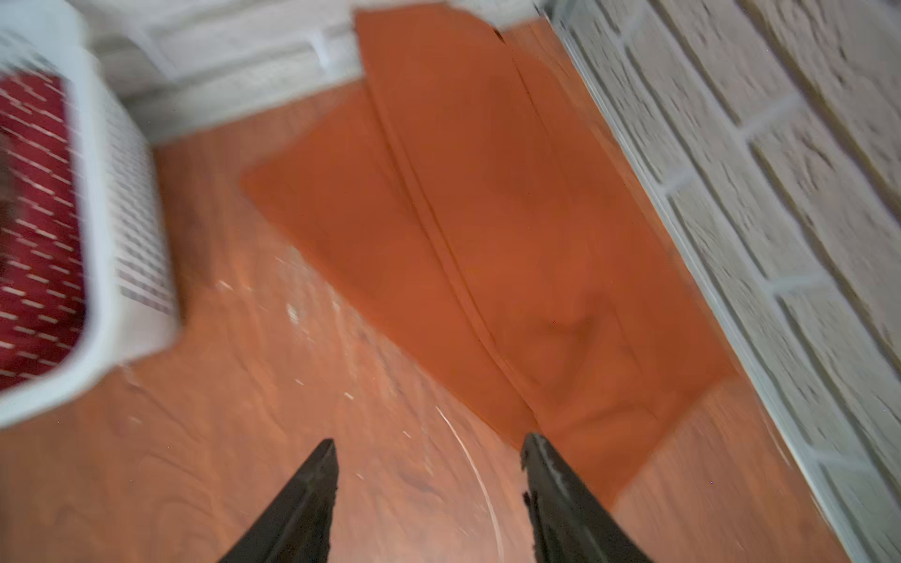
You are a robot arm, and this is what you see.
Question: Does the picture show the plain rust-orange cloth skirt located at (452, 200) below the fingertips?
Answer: no

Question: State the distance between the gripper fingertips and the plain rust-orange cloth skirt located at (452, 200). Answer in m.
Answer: 0.245 m

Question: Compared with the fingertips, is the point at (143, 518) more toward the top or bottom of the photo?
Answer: bottom

